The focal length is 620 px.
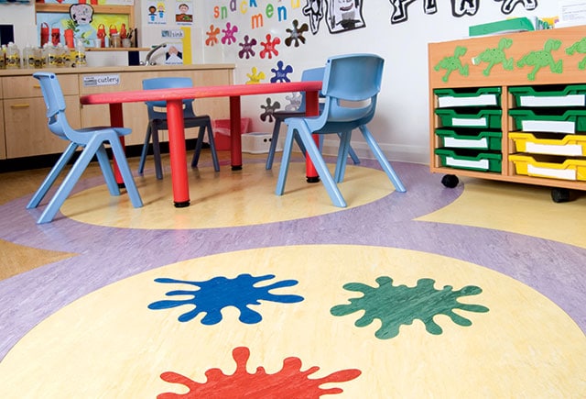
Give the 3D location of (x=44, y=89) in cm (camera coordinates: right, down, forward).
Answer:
(-131, -58, 325)

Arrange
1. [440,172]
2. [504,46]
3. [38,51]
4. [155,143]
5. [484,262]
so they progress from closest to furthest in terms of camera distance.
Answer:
1. [484,262]
2. [504,46]
3. [440,172]
4. [155,143]
5. [38,51]

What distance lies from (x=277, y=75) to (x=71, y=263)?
375 centimetres

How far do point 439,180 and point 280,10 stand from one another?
259 cm

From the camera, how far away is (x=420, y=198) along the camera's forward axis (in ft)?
10.6

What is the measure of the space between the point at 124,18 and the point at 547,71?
14.5ft

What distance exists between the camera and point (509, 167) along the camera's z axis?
124 inches

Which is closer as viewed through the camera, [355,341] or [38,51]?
[355,341]

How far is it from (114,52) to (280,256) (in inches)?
167

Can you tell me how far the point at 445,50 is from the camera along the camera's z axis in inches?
131

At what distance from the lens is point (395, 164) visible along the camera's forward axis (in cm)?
454

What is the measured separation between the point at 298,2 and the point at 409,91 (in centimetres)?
146

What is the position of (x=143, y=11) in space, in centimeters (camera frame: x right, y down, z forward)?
(-147, -185, 609)

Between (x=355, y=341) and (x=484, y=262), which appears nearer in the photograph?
(x=355, y=341)

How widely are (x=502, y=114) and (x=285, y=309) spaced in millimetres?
1921

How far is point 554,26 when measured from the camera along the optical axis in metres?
3.26

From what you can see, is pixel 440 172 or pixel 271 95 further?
pixel 271 95

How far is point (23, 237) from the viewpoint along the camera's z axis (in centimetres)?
274

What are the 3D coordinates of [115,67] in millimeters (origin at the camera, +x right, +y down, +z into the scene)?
(-1544, -1149, 5391)

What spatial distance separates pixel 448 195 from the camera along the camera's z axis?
10.8 ft

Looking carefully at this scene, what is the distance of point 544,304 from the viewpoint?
1.73 meters

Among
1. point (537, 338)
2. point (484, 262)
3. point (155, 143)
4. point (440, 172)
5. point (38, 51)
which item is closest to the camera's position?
point (537, 338)

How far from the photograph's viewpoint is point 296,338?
155cm
